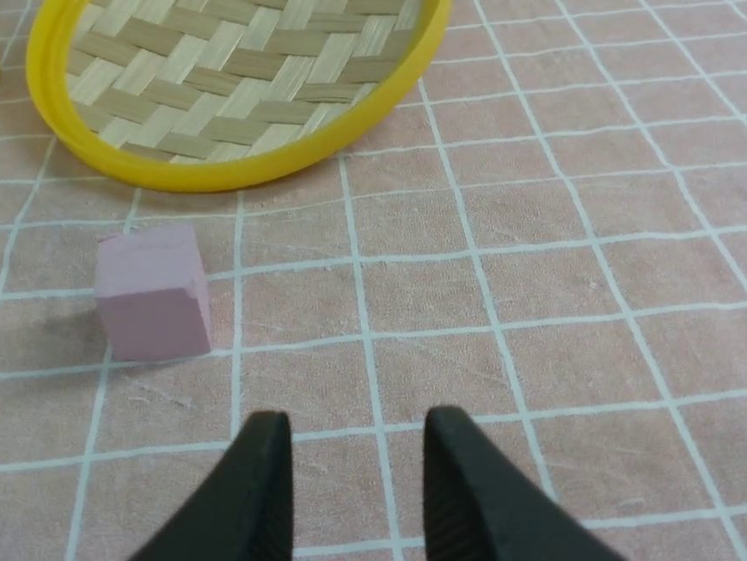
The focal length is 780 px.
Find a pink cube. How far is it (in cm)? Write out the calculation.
Position in the image: (152, 293)
Opposite edges: (141, 229), (163, 360)
Span in pixels = √((163 - 141)² + (360 - 229)²) = 133 px
Actual span ≈ 4.8 cm
Distance from the camera = focal length × actual span / span in pixels = 780 × 4.8 / 133 = 28.2 cm
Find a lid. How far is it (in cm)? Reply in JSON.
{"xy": [243, 54], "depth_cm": 41.4}
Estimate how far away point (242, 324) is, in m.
0.30
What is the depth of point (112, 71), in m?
0.42
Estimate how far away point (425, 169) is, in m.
0.36
